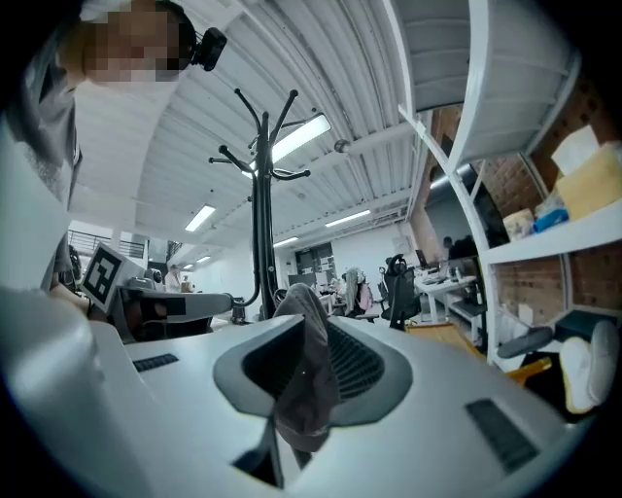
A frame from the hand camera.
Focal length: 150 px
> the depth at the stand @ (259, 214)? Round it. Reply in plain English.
The z-distance from the camera to the stand @ (259, 214) is 33 cm.
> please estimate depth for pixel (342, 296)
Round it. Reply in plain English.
From the lens, pixel (342, 296) is about 328 cm away.
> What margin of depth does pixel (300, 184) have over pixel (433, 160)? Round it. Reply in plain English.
The depth offset of pixel (300, 184) relative to pixel (433, 160) is 113 cm.
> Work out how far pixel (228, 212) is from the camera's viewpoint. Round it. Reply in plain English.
Pixel (228, 212) is at a depth of 316 cm.
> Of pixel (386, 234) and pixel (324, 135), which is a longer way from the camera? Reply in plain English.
Ranking pixel (386, 234) and pixel (324, 135) by depth, the farther comes out as pixel (386, 234).
